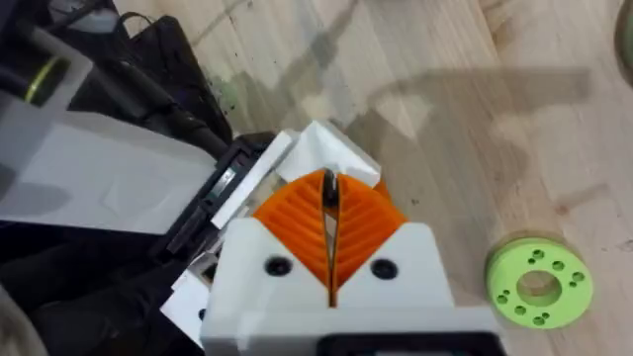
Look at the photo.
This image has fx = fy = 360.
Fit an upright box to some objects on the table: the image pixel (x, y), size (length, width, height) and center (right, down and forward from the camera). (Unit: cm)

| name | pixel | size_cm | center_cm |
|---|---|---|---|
| green round disc | [568, 292] | [8.7, 8.3, 2.2] | [20.4, 9.5, 33.8] |

